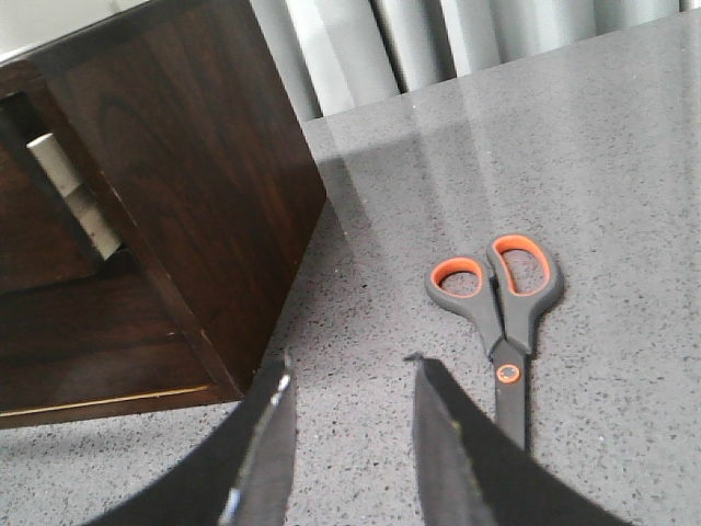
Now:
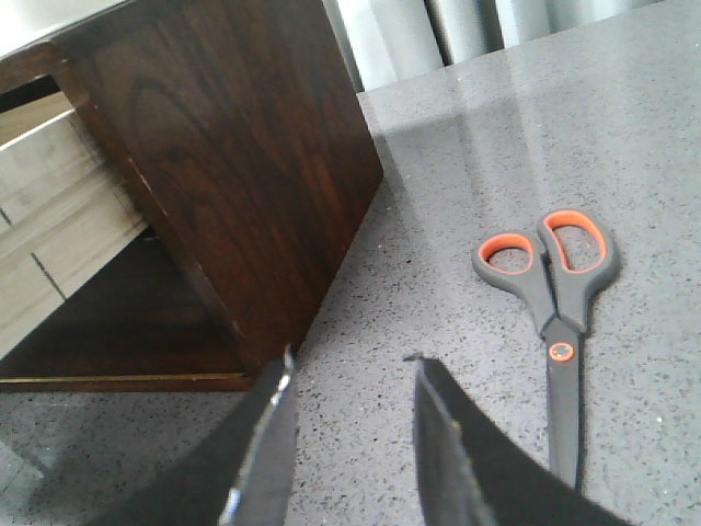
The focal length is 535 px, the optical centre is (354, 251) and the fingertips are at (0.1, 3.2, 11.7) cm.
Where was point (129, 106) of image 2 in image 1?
[99, 123]
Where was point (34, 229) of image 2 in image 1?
out of view
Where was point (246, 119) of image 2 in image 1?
[204, 139]
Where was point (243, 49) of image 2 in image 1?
[197, 74]
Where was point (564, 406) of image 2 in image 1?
[511, 426]
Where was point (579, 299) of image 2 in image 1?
[525, 321]
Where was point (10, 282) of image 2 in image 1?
out of view
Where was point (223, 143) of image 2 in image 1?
[184, 160]
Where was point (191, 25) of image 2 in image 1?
[150, 50]
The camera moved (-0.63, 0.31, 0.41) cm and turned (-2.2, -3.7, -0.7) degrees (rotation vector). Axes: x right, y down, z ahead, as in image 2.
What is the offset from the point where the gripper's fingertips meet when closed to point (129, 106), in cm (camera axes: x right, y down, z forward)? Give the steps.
Match in image 1: (99, 123)
Lens distortion: too large to triangulate
Estimated depth ≈ 23.9 cm
Right of the camera ≈ -9.9 cm
Down from the camera ≈ -6.4 cm
Offset = (right, down, depth) − fingertips = (-9.9, -6.4, 23.9) − (0.1, 3.2, 11.7) = (-10.0, -9.6, 12.2) cm
If I closed now, would that point be between the fingertips? no
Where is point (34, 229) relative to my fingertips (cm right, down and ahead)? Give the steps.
Match in image 1: out of view, so can't triangulate
Estimated depth ≈ 21.2 cm
Right of the camera ≈ -12.5 cm
Down from the camera ≈ -0.9 cm
Offset = (right, down, depth) − fingertips = (-12.5, -0.9, 21.2) − (0.1, 3.2, 11.7) = (-12.6, -4.1, 9.5) cm
If I closed now, would that point be between the fingertips? no
